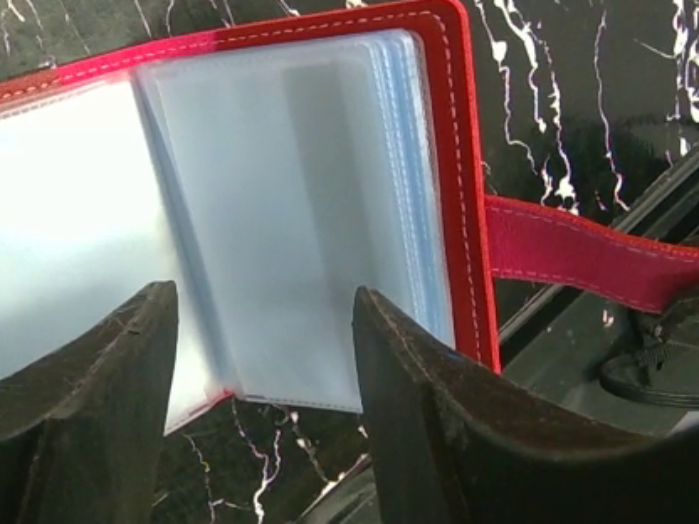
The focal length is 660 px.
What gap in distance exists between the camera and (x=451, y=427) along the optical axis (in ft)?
0.253

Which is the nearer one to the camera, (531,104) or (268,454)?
(268,454)

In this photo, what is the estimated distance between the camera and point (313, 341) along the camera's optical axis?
17.0 cm

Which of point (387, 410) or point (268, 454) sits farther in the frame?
point (268, 454)

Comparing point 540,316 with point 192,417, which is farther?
point 540,316

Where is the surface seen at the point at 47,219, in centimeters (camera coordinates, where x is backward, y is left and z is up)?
(-13.7, 6.6, 0.9)

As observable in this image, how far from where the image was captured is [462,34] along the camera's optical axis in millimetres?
125

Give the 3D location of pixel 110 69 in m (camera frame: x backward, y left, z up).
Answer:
(-0.149, 0.057, 0.046)

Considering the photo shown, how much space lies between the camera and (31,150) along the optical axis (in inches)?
5.16

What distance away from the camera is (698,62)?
1.010 feet

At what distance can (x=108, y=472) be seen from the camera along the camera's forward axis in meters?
0.087

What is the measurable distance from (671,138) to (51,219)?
275 mm

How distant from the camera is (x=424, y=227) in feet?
0.473

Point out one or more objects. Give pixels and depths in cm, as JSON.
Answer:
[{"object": "card holder", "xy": [251, 183], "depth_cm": 15.3}]

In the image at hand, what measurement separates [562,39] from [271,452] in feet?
0.593

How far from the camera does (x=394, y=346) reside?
4.24 inches

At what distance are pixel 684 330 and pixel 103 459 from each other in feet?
0.336

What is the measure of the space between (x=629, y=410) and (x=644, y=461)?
338 millimetres
